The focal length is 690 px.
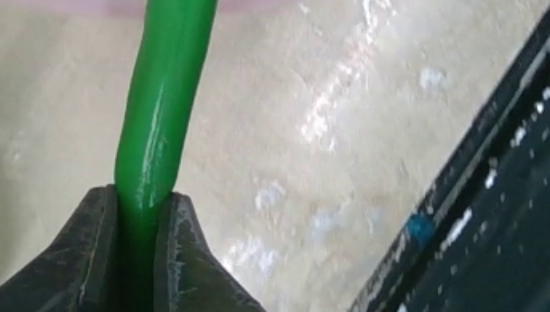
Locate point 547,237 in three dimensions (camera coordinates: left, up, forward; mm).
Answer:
(-105, -31, 291)

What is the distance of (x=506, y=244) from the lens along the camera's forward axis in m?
0.289

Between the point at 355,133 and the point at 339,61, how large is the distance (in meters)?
0.029

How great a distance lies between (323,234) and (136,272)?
0.186 meters

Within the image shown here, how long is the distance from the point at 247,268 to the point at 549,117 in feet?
0.427

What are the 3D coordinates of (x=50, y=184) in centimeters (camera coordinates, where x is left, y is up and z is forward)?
(8.5, -1.1, 25.3)

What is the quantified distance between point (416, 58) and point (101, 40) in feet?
0.392

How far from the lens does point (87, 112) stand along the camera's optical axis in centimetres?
25.0

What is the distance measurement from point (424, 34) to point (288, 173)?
2.91 inches

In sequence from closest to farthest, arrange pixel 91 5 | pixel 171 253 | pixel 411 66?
pixel 171 253, pixel 91 5, pixel 411 66

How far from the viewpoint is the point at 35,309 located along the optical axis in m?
0.081

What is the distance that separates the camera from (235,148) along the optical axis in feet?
0.866

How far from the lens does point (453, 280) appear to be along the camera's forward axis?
289mm

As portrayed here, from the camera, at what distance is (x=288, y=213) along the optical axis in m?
0.274

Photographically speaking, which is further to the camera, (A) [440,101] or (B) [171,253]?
(A) [440,101]

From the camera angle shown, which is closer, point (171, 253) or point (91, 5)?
point (171, 253)

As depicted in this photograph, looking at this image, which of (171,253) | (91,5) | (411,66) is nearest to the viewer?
(171,253)

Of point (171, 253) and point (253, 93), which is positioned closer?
point (171, 253)

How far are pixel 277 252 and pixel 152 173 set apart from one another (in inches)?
6.16

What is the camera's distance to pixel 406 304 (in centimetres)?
28.8

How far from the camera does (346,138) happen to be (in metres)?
0.272

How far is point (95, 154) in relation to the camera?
25.4 cm

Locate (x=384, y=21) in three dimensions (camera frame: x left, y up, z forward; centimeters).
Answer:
(-4.0, 5.1, 26.5)
